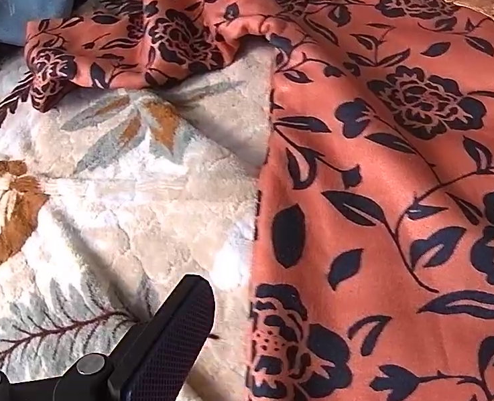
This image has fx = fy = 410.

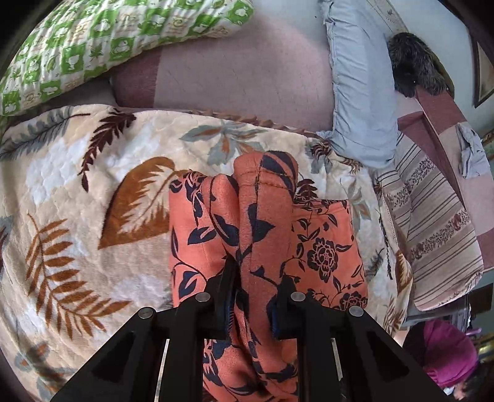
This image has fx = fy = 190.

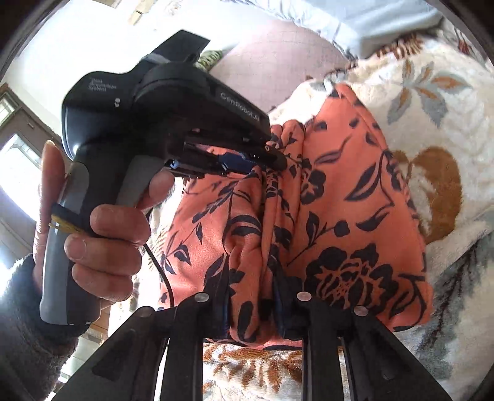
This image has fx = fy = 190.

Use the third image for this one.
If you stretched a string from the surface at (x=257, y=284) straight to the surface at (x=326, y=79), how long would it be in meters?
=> 0.330 m
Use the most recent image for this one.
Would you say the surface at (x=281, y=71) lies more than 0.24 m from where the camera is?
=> yep
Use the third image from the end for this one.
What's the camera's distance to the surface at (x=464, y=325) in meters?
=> 0.205 m
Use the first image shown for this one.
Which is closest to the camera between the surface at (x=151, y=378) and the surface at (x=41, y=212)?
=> the surface at (x=151, y=378)
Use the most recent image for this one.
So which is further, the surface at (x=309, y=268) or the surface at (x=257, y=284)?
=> the surface at (x=309, y=268)
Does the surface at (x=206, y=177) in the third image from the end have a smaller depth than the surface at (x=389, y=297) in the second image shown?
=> yep
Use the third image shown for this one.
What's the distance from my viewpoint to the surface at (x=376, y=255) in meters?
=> 0.094 m
